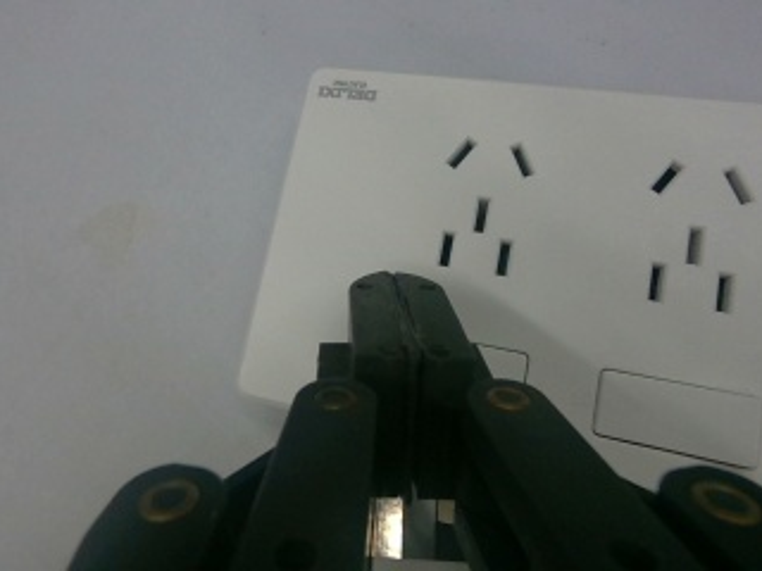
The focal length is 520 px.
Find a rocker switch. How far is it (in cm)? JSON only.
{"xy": [679, 417], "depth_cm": 10.4}
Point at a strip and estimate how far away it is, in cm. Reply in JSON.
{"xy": [608, 201], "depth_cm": 11.4}
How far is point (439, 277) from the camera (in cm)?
11.8
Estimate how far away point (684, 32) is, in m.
0.14
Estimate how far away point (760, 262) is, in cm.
10.6
